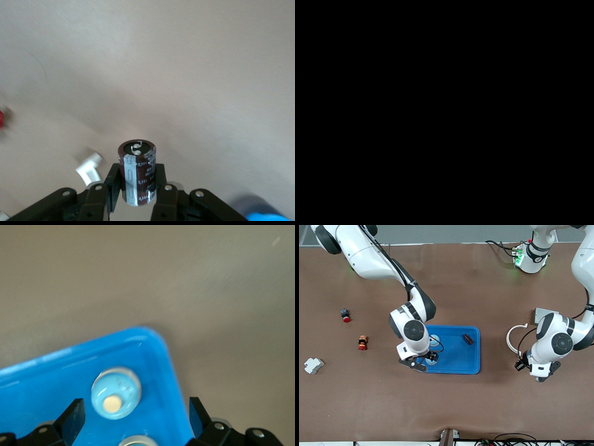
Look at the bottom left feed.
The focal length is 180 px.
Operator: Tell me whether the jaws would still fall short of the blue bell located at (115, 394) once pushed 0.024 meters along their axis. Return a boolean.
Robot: true
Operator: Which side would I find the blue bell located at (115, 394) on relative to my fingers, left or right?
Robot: left
